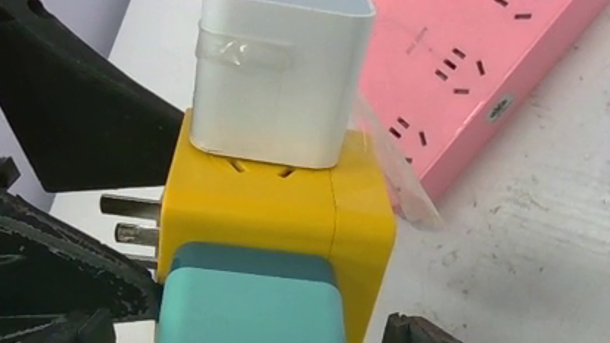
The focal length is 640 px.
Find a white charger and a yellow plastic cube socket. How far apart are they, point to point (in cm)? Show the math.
White charger: at (283, 27), depth ≈ 15.5 cm
Yellow plastic cube socket: at (248, 203), depth ≈ 15.4 cm
Gap in the image plane ≈ 4.4 cm
Depth gap = 15.5 - 15.4 = 0.1 cm
Total distance = √(gap in the image plane² + depth gap²) = √(4.4² + 0.1²) = 4.4 cm
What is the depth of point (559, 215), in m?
0.29
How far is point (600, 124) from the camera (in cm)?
28.5
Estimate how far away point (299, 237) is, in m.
0.15
